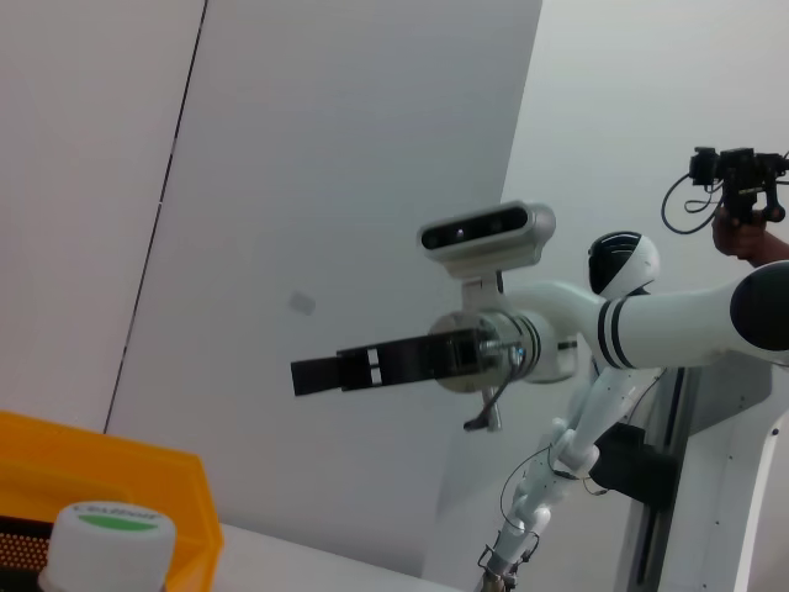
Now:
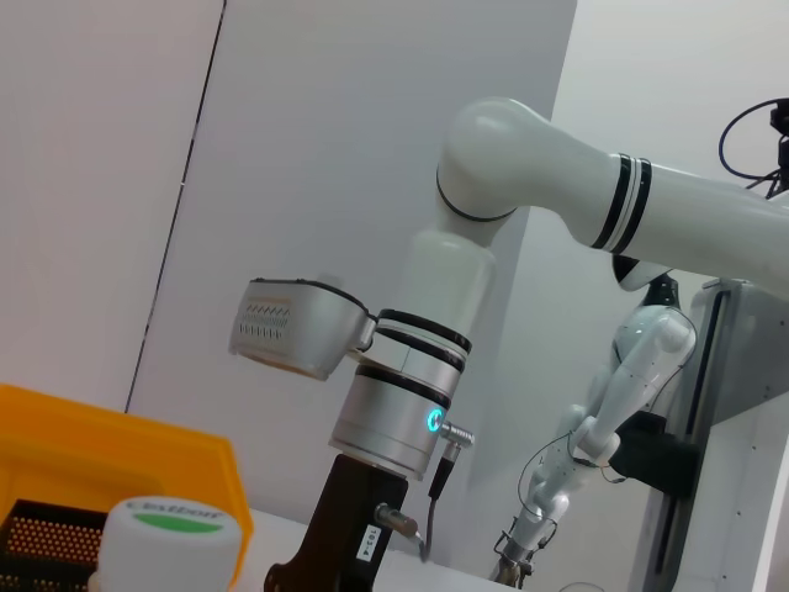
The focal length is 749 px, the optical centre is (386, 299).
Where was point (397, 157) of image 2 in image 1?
[366, 180]
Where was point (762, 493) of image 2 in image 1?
[739, 503]
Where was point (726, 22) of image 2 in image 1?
[696, 42]
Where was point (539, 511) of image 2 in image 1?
[521, 524]
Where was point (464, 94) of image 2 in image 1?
[429, 119]
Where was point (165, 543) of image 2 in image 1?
[103, 539]
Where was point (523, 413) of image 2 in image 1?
[506, 427]
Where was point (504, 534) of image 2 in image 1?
[488, 548]
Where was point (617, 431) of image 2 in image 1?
[595, 443]
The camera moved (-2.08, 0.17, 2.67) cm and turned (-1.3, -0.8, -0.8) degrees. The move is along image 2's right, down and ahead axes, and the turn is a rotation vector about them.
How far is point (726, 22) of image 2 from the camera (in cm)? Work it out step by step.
Same point in image 1: (696, 42)
Lens distortion: small
Without the rotation = (696, 42) rotated by (1.3, 0.8, 0.8) degrees = (715, 26)
Shift in x = 715 − 726 = -11 px
Pixels from centre = 715 − 386 = 329 px
Depth = (focal length × move right − pixels from centre × move ahead) / shift = (749 × (-2.08) − 329 × 2.67) / (-11) = (-1557.92 − 878.43) / (-11) = -2436.35 / (-11) = 221.5 cm
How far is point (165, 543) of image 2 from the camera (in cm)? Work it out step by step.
Same point in image 1: (103, 539)
Lens distortion: small
Without the rotation = (103, 539) rotated by (1.3, 0.8, 0.8) degrees = (114, 515)
Shift in x = 114 − 165 = -51 px
Pixels from centre = 114 − 386 = -272 px
Depth = (focal length × move right − pixels from centre × move ahead) / shift = (749 × (-2.08) − (-272) × 2.67) / (-51) = (-1557.92 − (-726.24)) / (-51) = -831.68 / (-51) = 16.3 cm
